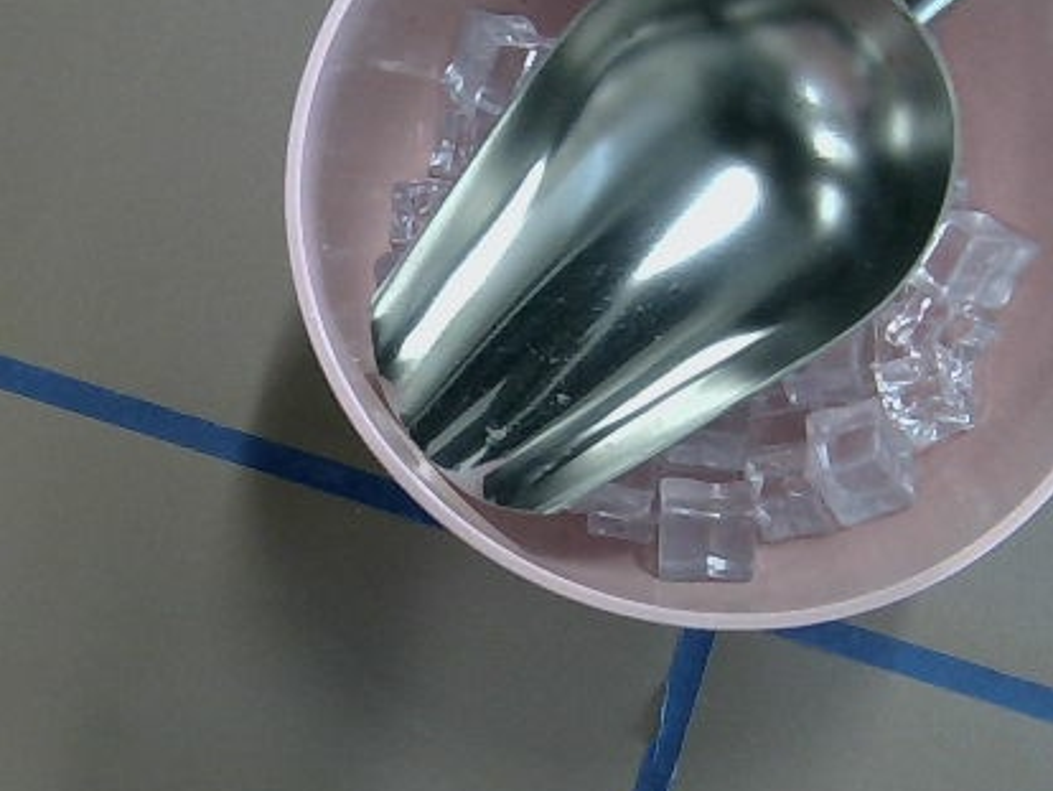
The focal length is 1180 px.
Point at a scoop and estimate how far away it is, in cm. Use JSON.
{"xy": [713, 184], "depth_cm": 28.6}
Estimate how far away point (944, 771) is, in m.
0.350
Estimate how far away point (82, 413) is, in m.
0.360
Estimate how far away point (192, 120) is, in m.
0.369
